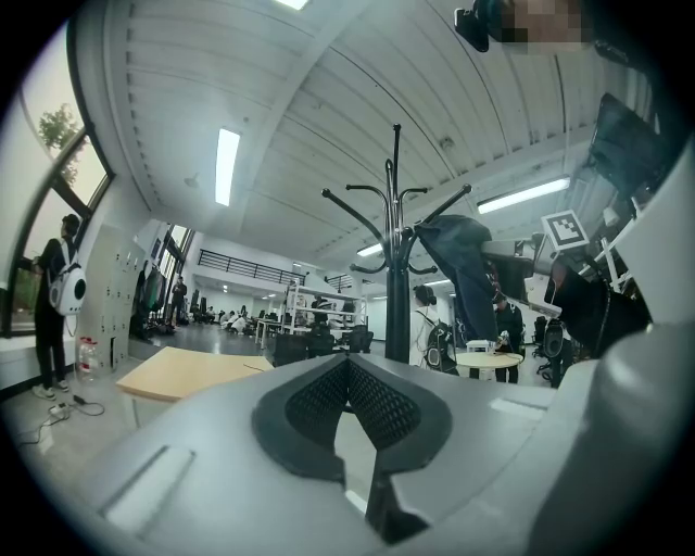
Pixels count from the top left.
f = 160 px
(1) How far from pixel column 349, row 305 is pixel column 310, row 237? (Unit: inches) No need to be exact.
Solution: Looks like 77 in.
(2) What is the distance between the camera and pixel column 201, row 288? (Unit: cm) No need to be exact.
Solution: Around 465 cm.
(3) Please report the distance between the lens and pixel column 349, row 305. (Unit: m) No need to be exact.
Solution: It's roughly 4.12 m from the lens.
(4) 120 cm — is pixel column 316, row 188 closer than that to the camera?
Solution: no
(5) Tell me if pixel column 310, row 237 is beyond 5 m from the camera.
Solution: no
